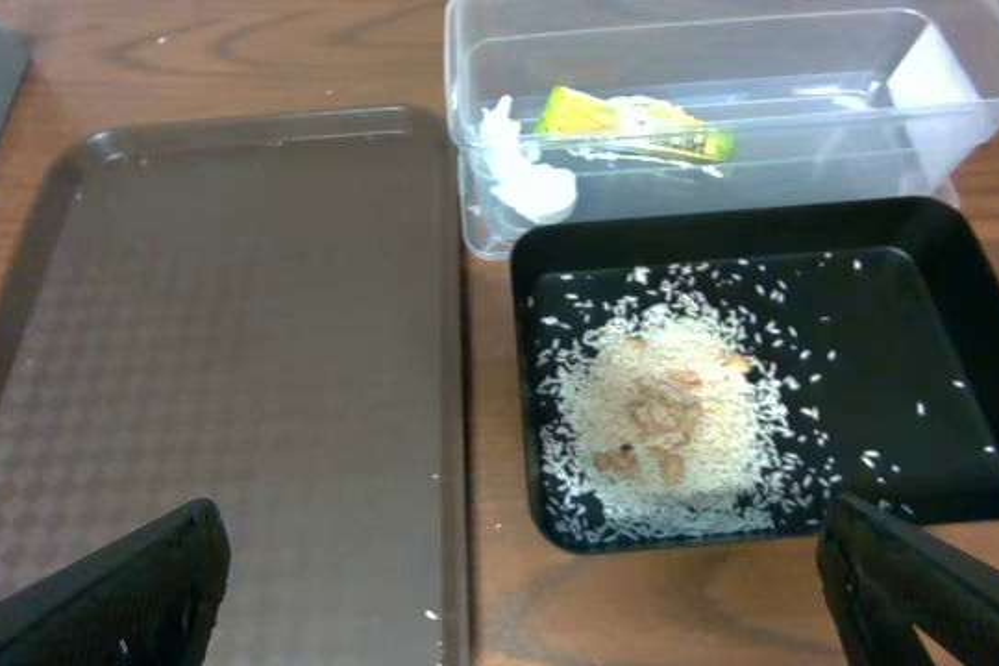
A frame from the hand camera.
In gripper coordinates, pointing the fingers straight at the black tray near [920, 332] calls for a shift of 24.4 centimetres to the right and 7.8 centimetres down.
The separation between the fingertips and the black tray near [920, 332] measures 36.2 centimetres.
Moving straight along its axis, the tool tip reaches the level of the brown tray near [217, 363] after 25.5 centimetres.
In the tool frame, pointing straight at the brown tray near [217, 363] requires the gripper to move down.
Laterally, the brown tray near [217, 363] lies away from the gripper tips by 18.3 centimetres to the left.
